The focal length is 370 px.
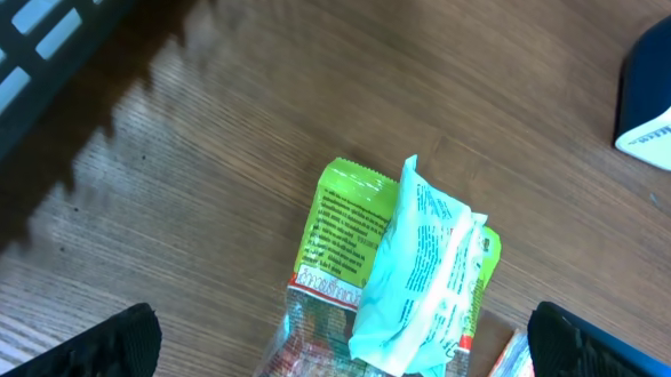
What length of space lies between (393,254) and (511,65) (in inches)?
8.28

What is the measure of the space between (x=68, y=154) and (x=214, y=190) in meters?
0.083

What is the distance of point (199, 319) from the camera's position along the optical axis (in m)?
0.215

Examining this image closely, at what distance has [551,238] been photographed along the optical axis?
0.287 m

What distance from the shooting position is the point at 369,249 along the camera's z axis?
0.735ft

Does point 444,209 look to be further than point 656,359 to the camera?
No

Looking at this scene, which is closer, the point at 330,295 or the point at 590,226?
the point at 330,295

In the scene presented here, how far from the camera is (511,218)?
281 millimetres

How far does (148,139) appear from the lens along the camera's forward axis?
227 millimetres

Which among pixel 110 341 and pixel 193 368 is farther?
pixel 193 368

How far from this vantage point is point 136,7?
24.1 centimetres

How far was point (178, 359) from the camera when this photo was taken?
8.23 inches

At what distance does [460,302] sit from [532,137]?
17.3 cm

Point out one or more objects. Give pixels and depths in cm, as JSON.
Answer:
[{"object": "teal sachet", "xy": [420, 272], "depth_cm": 20.1}, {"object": "green bag", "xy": [345, 232], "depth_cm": 22.6}]

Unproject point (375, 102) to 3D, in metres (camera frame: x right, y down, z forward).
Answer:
(0.029, -0.063, 0.272)

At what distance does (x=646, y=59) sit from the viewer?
1.009 ft

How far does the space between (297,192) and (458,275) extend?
111 millimetres

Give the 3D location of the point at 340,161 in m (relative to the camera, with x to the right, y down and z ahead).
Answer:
(0.003, -0.017, 0.242)
